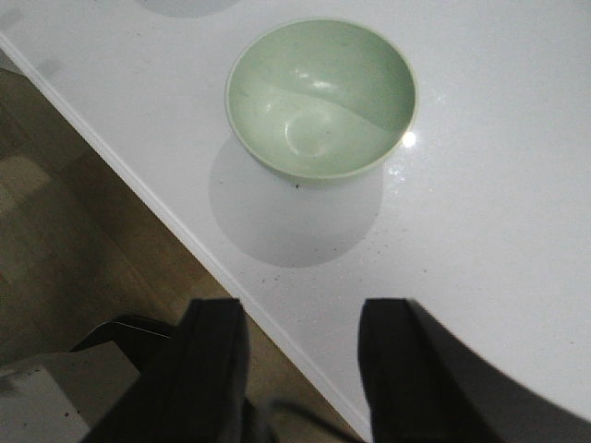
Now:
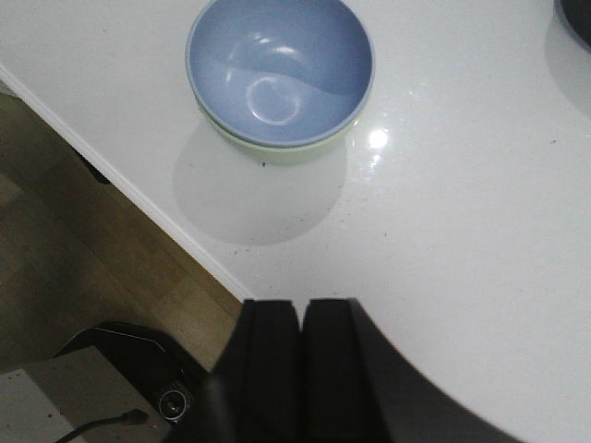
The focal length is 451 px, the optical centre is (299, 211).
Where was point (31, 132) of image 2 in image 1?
[61, 121]
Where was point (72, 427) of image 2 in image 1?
[87, 426]
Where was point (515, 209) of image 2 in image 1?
[568, 250]
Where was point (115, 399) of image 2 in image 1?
hidden
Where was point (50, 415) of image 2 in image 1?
[66, 414]
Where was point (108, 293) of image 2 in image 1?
[129, 286]
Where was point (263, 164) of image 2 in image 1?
[297, 186]
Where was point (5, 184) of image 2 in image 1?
[33, 171]
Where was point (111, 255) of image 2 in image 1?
[134, 248]
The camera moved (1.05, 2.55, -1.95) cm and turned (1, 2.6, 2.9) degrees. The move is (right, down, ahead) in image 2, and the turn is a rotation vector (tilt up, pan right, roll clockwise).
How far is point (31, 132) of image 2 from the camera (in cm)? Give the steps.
In image 1: (61, 121)
Lens distortion: small
Without the rotation = (61, 121) rotated by (-1, -2.6, -2.9) degrees = (31, 140)
Disparity in y = 140 - 132 = 8 px, too small to triangulate
Depth by eye: about 133.1 cm
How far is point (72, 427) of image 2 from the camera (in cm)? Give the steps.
In image 1: (87, 426)
Lens distortion: small
Without the rotation = (87, 426) rotated by (-1, -2.6, -2.9) degrees = (71, 452)
Disparity in y = 452 - 427 = 25 px
Pixels from centre = 452 - 211 = 241 px
Depth = (focal length * move down - pixels from centre * move ahead) / disparity = (451 * 2.55 - 241 * (-1.95)) / 25 = (1150.05 - (-469.95)) / 25 = 1620 / 25 = 64.8 cm
